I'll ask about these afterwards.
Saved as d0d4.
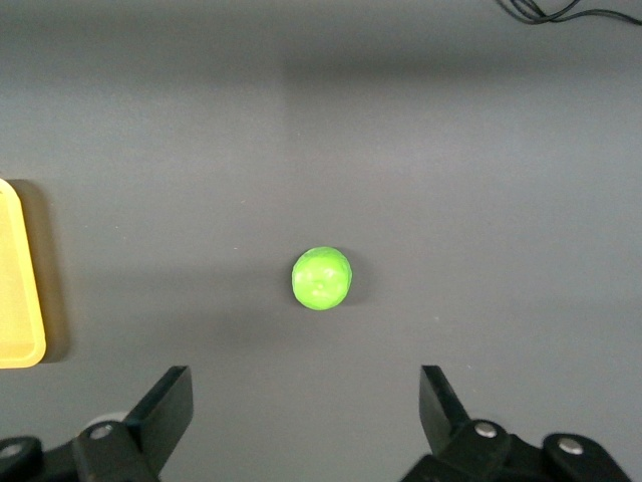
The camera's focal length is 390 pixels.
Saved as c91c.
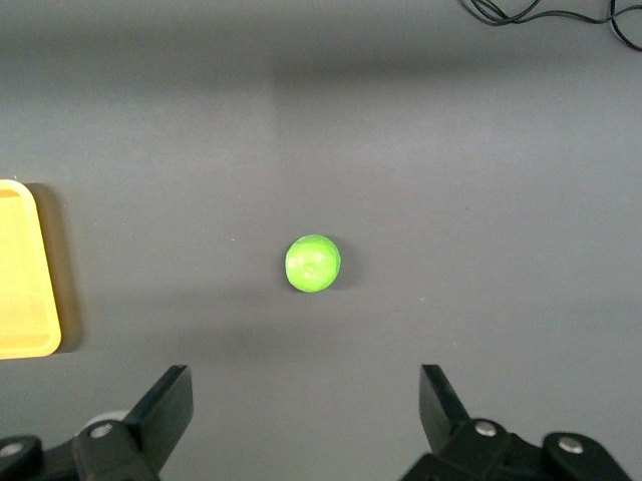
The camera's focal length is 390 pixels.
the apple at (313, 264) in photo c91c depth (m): 0.50
